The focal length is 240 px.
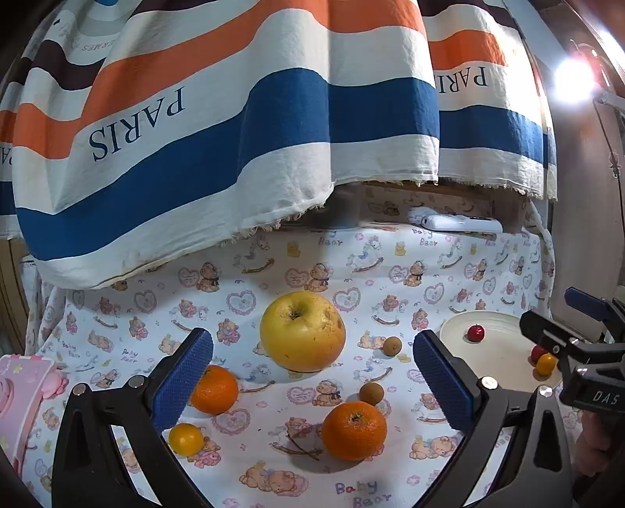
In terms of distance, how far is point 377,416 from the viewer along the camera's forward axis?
14.5cm

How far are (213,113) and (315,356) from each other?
0.249m

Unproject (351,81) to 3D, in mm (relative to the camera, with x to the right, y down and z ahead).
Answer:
(42, -187, 196)

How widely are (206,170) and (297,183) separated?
0.092 meters

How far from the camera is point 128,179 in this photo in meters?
0.179

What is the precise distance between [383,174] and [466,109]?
207 millimetres

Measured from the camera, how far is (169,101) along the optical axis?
172mm

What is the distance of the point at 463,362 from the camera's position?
0.233 feet

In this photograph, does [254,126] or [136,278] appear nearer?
[254,126]

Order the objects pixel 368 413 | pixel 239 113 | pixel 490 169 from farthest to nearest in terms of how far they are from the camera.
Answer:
pixel 490 169
pixel 239 113
pixel 368 413

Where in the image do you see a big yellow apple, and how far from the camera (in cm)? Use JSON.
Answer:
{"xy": [303, 332], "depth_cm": 21.5}

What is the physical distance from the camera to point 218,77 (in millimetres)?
169

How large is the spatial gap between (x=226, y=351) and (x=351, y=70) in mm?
352

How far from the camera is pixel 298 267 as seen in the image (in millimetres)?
278

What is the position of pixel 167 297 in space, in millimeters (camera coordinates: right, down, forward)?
(-178, 45, 258)

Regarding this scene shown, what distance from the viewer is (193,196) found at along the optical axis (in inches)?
7.54

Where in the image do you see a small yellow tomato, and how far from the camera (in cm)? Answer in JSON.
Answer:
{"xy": [186, 439], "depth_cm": 12.6}

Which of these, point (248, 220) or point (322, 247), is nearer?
point (248, 220)

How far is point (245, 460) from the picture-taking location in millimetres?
134
